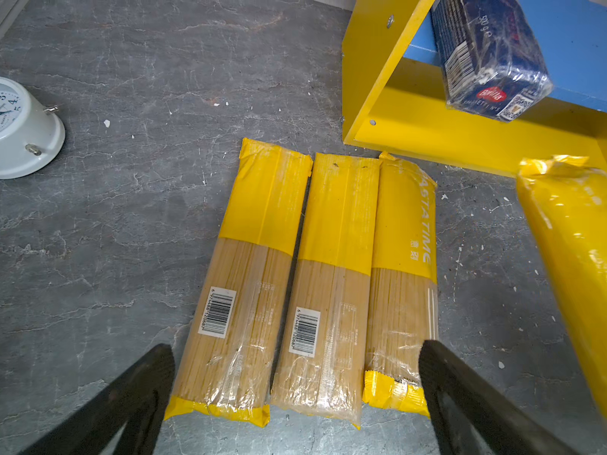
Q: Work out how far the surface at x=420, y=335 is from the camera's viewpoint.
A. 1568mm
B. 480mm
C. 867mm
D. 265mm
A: D
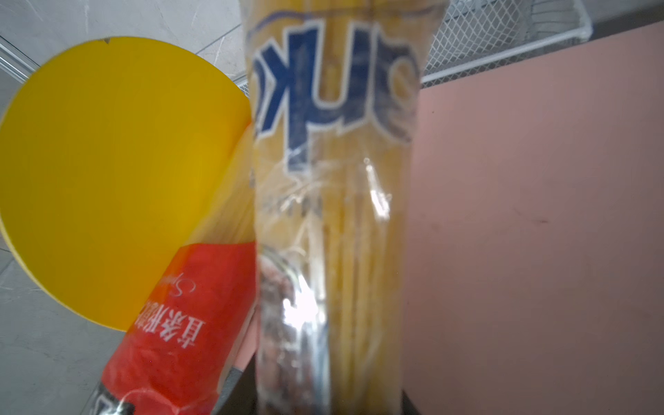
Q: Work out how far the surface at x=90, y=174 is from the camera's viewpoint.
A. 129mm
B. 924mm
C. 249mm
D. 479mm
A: A
